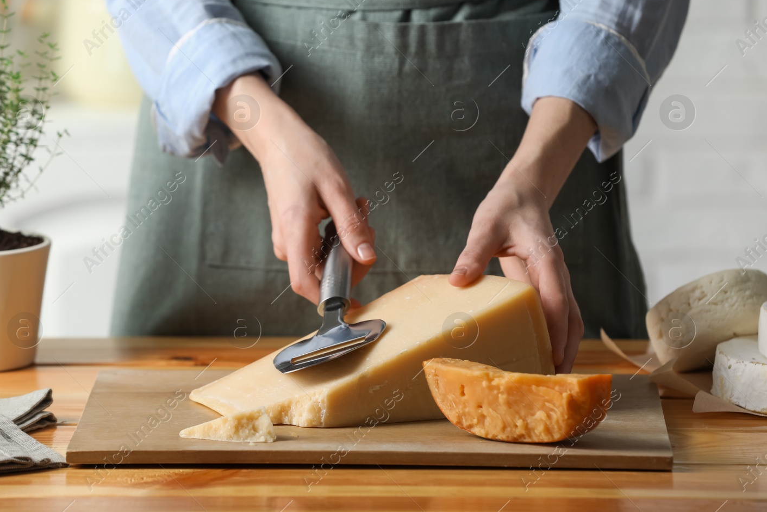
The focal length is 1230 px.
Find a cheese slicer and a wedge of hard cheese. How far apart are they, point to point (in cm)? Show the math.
Cheese slicer: at (332, 319), depth ≈ 77.9 cm
Wedge of hard cheese: at (398, 356), depth ≈ 73.9 cm
Difference across the image ≈ 4.4 cm
Depth difference = 77.9 - 73.9 = 4.0 cm
Total distance = √(difference across the image² + depth difference²) = √(4.4² + 4.0²) = 5.9 cm
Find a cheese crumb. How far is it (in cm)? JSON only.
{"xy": [235, 427], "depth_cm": 70.5}
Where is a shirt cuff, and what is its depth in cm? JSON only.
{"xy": [589, 79], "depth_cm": 85.4}
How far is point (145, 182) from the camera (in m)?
1.039
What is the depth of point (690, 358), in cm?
83.4
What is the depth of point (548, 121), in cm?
84.9
